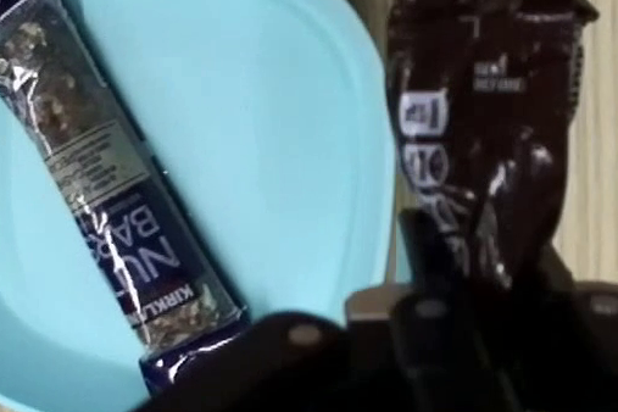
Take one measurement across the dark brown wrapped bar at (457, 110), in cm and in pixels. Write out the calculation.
Real span ≈ 2.7 cm
Opposite edges: (390, 99), (569, 129)
Span in the image = √((569 − 390)² + (129 − 99)²) = 181 px
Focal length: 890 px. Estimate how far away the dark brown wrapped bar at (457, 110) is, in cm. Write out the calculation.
Depth = focal length × real span / span in the image = 890 × 2.7 / 181 = 13.3 cm
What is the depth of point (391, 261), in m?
0.30
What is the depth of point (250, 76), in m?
0.31
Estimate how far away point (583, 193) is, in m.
0.29
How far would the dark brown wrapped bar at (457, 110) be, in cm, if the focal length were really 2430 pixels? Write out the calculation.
Depth = focal length × real span / span in the image = 2430 × 2.7 / 181 = 36.2 cm
